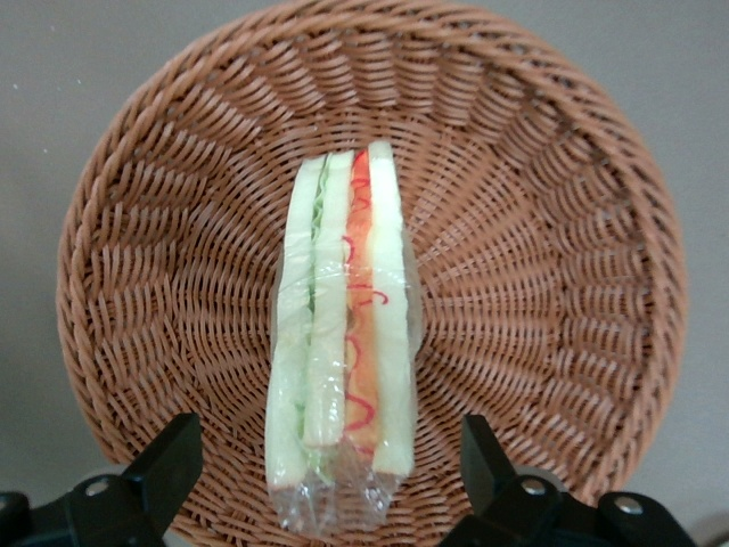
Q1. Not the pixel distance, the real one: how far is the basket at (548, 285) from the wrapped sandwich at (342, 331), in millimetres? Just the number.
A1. 140

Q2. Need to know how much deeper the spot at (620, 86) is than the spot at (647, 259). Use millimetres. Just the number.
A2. 40

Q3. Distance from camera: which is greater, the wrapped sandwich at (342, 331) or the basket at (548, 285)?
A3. basket

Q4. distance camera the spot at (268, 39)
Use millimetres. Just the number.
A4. 186

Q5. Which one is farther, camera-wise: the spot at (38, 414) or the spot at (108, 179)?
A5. spot at (38, 414)

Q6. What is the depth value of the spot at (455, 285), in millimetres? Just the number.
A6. 242

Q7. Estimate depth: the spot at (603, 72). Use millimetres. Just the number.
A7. 235

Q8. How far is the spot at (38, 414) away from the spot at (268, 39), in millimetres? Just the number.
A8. 271

